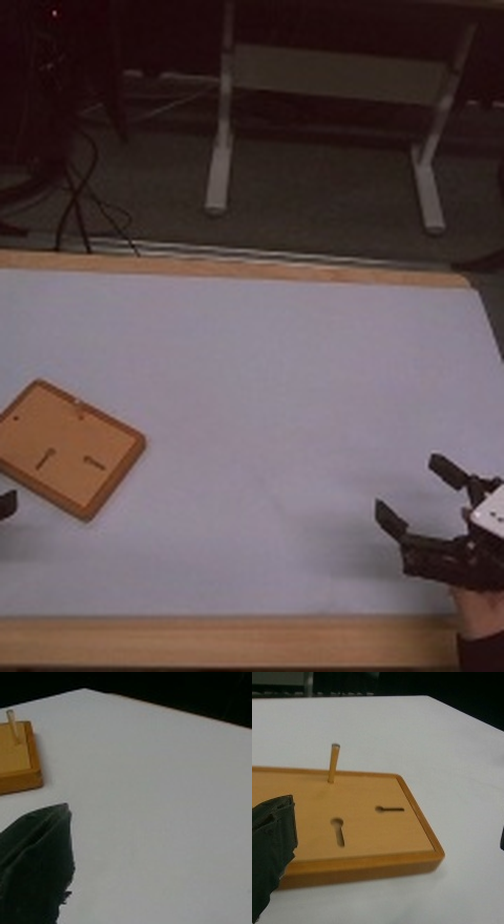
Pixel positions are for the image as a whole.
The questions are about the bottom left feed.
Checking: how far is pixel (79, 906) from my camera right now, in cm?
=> 24.5
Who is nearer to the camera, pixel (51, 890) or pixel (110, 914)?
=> pixel (51, 890)
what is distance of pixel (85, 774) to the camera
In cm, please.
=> 41.7
